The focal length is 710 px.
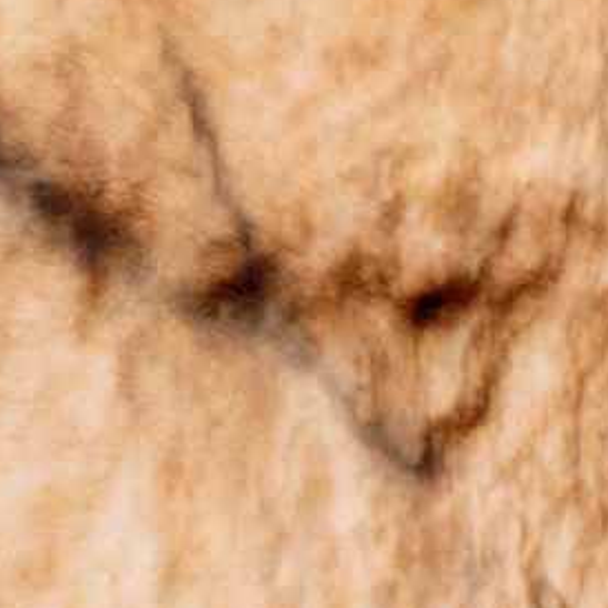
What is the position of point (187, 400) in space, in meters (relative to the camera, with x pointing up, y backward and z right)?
(-0.33, -2.39, -0.41)

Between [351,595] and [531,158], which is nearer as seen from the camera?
[351,595]

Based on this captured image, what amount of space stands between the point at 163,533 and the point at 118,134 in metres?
1.32

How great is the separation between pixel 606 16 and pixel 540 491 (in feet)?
8.01

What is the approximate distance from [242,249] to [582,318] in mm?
2314

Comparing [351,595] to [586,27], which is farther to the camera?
[586,27]

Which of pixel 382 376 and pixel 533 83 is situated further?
pixel 533 83

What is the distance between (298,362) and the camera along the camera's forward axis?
274cm

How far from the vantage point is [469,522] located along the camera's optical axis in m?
3.43

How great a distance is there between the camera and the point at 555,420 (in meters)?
4.01

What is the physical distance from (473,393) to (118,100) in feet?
7.11

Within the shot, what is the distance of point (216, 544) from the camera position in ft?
8.08

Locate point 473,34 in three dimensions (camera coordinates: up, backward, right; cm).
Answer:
(121, -329, 73)

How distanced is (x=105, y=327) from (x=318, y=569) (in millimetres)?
1283

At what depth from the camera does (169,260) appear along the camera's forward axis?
236 centimetres

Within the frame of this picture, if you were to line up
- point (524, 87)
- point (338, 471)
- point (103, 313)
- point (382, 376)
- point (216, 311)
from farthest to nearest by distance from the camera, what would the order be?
point (524, 87)
point (382, 376)
point (338, 471)
point (216, 311)
point (103, 313)

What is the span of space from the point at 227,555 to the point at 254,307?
0.88 meters

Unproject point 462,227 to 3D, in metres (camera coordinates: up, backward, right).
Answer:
(0.36, -3.43, 0.70)

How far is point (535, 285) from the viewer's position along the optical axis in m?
3.84

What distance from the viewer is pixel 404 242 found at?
321 centimetres

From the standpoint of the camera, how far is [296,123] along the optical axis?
2.75m

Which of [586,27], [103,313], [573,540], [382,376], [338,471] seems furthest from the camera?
[573,540]

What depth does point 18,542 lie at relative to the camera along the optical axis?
6.58 feet
